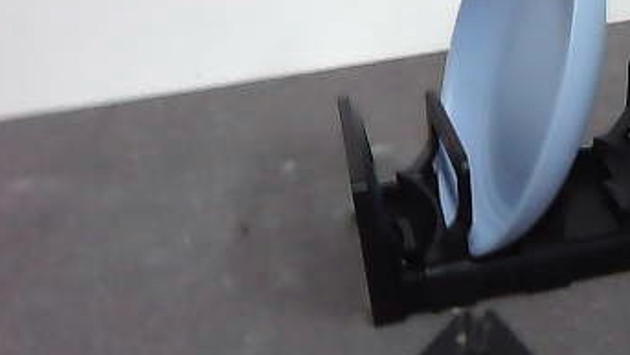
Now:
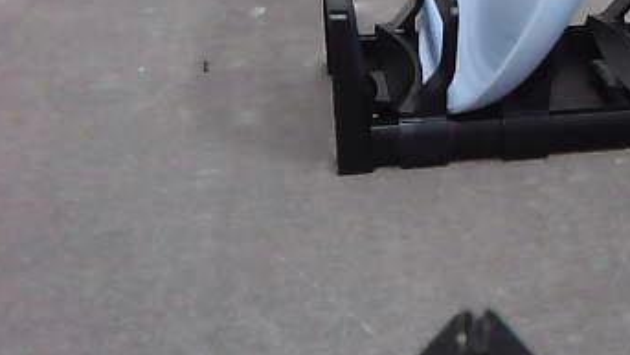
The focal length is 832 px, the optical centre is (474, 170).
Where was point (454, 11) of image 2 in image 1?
[465, 165]
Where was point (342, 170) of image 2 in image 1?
[377, 320]
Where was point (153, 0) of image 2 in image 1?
[191, 168]
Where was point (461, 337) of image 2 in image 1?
on the gripper
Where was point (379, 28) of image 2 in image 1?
[400, 176]
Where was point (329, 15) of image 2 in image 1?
[351, 185]
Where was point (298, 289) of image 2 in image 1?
out of view
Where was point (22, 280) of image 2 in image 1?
out of view
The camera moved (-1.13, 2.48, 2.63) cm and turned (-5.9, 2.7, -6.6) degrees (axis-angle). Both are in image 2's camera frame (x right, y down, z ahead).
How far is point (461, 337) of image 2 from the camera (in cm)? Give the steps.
In image 1: it moves with the camera, so can't triangulate
Depth by eye ~ 11.8 cm
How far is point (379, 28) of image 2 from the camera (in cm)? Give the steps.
In image 1: (400, 176)
Lens distortion: small
Corrected for the turn = (400, 176) rotated by (5.9, -2.7, 6.6) degrees = (365, 79)
Parallax in y = 79 - 28 = 51 px
Pixels from centre = 79 - 170 = -91 px
Depth = (focal length * move down - pixels from centre * move ahead) / parallax = (832 * 2.48 - (-91) * 2.63) / 51 = (2063.36 - (-239.33)) / 51 = 2302.69 / 51 = 45.2 cm
